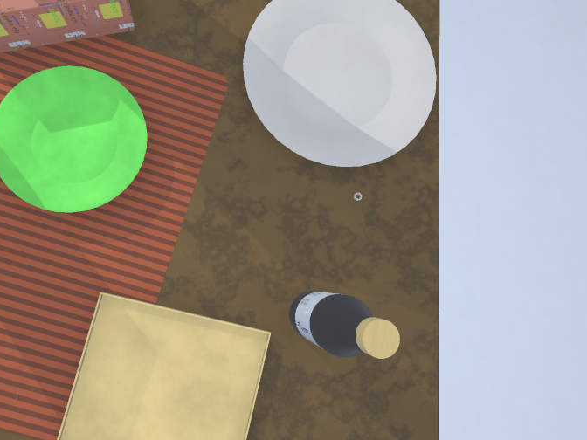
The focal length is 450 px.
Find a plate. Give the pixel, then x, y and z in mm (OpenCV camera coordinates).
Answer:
[68,139], at (-284, -102, 542)

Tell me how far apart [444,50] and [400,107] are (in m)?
1.213

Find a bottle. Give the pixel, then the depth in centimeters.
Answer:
(342, 325), 40.0 centimeters

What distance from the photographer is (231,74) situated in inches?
23.54

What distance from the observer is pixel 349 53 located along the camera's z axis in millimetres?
630

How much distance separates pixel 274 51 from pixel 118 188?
277mm

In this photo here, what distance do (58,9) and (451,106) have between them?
143.2cm

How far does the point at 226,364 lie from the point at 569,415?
5.003 ft

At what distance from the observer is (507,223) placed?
1.633 metres

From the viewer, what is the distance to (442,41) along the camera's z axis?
1.679 meters

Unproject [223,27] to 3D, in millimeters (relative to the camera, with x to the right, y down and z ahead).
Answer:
(-97, -263, 604)

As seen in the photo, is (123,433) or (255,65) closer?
(123,433)

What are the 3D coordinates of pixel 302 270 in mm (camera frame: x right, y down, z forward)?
(11, 65, 583)

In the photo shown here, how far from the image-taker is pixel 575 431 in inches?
62.22

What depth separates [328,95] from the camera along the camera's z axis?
2.021ft

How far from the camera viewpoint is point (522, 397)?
5.120 ft

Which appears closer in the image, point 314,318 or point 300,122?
point 314,318

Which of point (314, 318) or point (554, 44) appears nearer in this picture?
point (314, 318)

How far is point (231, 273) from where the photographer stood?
565mm
